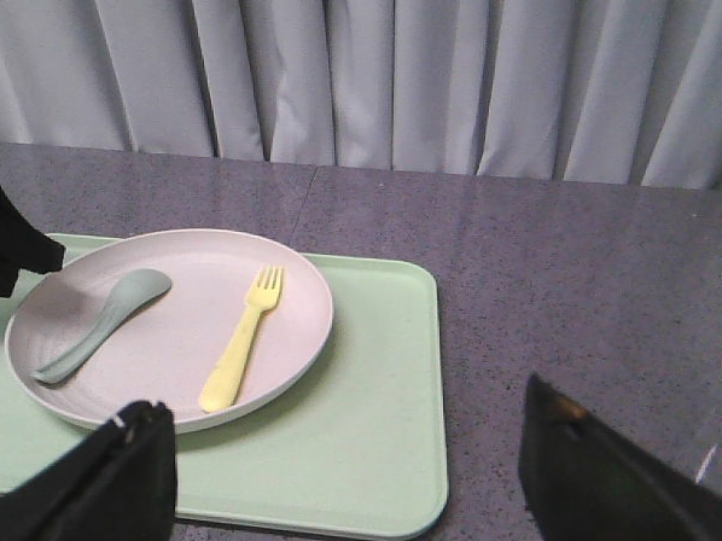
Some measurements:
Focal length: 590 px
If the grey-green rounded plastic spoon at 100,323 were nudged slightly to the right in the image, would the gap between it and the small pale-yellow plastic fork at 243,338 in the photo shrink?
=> yes
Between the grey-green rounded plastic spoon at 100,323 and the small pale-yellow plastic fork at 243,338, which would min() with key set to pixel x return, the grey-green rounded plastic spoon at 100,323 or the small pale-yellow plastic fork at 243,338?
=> the grey-green rounded plastic spoon
